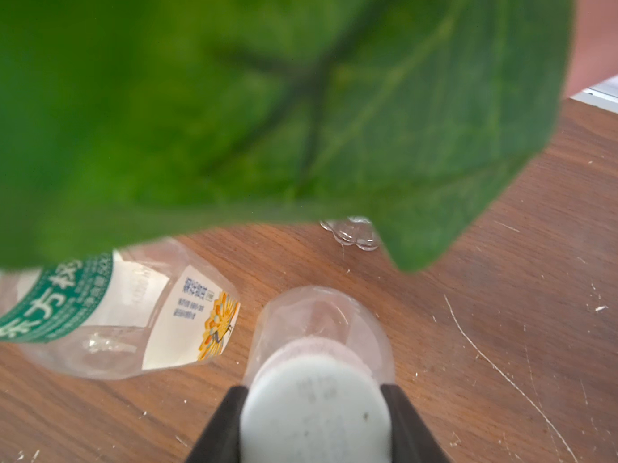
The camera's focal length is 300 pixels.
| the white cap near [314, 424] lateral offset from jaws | 0.1 inches right. |
